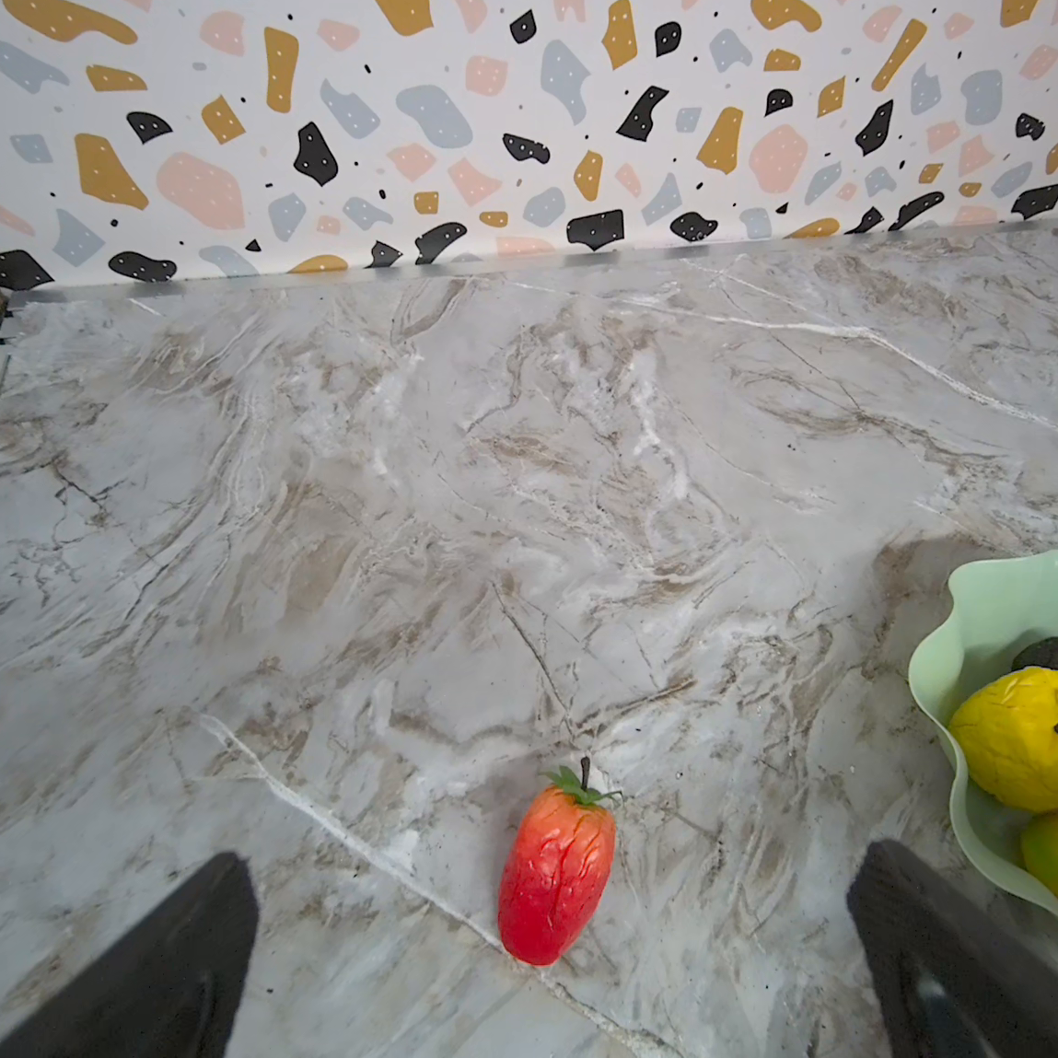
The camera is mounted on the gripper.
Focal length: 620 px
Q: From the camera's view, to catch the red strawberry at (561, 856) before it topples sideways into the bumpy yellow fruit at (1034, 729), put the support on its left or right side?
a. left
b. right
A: b
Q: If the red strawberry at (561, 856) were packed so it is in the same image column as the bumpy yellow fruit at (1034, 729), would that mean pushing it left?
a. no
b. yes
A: a
